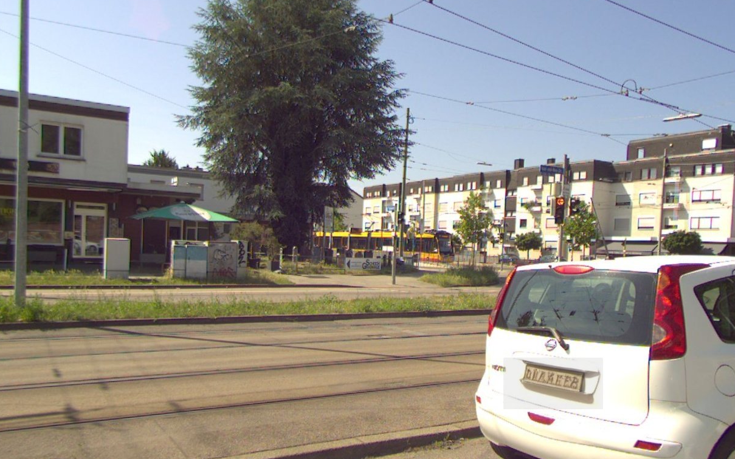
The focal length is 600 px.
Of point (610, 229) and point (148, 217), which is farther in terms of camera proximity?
point (610, 229)

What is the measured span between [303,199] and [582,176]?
47288mm

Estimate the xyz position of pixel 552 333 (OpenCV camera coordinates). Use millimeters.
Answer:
(1135, 613, 3715)

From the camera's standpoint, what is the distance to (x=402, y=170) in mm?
45932

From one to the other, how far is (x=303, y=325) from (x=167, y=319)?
239 centimetres

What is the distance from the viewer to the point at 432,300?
575 inches

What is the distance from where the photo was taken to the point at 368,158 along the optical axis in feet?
126

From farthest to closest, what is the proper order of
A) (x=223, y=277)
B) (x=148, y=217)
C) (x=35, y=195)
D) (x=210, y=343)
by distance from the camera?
(x=148, y=217)
(x=35, y=195)
(x=223, y=277)
(x=210, y=343)

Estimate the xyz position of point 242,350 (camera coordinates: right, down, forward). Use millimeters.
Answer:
(-1704, 1578, 7969)

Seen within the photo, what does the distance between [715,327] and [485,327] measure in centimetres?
136

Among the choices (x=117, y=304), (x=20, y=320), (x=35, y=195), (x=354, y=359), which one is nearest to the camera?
(x=354, y=359)

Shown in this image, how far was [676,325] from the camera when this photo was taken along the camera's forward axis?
3310 mm

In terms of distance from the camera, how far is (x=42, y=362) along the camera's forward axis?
6519 mm

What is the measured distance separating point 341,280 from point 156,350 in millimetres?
16980

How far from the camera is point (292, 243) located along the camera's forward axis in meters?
34.0

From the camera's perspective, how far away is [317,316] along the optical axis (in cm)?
1200

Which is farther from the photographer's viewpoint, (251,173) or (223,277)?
(251,173)

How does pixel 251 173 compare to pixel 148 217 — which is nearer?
pixel 148 217

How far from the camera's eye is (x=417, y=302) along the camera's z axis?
13647 mm

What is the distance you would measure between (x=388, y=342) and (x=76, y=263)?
20.1 meters

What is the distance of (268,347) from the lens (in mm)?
8321

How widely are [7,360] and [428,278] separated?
22992mm

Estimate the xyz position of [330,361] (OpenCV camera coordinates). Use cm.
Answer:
(-48, 162, 756)
